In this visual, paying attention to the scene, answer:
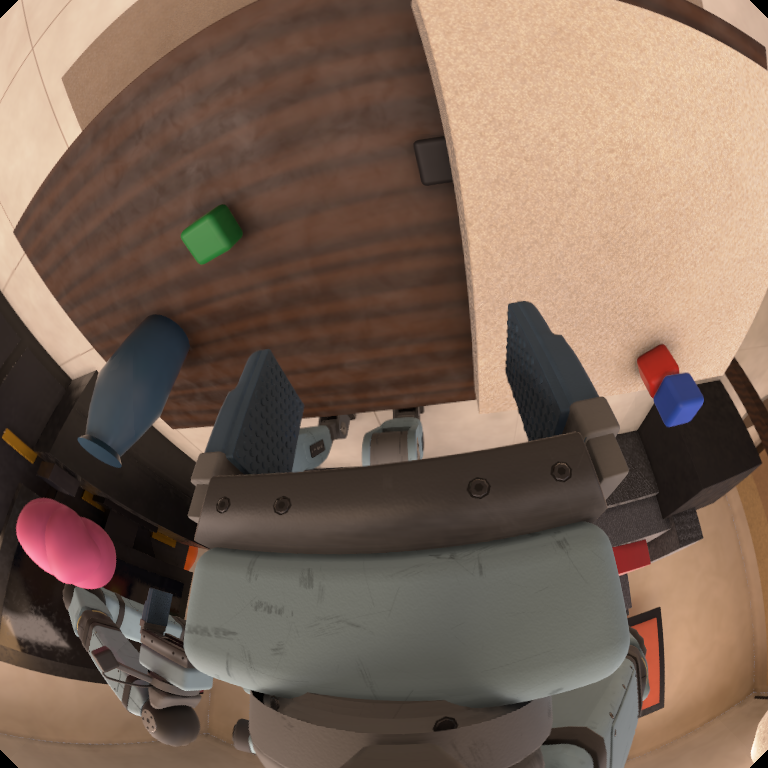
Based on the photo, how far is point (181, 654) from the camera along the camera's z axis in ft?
0.71

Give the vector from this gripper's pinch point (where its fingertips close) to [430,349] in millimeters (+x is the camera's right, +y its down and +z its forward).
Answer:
(63, -40, 325)

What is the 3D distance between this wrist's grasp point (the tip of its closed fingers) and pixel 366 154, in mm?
253

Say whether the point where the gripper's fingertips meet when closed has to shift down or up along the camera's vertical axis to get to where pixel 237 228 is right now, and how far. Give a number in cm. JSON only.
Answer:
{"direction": "up", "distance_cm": 16.7}

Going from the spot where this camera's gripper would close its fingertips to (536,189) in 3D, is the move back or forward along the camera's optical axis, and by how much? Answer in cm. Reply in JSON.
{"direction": "forward", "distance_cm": 7.5}

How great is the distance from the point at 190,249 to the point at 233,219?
6.0cm

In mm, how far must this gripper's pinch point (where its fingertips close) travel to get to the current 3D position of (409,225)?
249

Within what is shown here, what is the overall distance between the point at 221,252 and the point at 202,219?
0.04m

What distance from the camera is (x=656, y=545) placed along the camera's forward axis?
3.642 feet

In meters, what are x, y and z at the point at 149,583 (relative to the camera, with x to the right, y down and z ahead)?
(-1.488, 1.266, 1.358)

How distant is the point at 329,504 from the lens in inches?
2.55

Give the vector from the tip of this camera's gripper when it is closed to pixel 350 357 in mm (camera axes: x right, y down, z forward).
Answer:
(-54, -30, 345)

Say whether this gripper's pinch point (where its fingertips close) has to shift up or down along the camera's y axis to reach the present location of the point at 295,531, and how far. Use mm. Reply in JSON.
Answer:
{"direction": "down", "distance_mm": 41}

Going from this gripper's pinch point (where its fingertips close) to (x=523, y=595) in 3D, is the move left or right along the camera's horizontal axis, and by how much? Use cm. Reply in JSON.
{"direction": "right", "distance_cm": 2.0}

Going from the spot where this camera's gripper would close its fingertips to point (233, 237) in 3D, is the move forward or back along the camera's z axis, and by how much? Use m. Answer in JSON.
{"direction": "forward", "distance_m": 0.170}

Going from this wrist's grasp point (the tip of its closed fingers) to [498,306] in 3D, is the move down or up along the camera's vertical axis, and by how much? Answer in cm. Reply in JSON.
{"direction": "up", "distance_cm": 6.7}

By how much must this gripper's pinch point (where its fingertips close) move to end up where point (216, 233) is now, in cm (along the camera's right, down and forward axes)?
(-18.1, -14.9, 15.0)

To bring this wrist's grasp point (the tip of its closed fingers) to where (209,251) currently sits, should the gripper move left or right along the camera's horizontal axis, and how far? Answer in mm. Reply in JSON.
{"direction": "left", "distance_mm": 196}

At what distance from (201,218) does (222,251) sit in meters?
0.05

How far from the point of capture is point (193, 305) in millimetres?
405
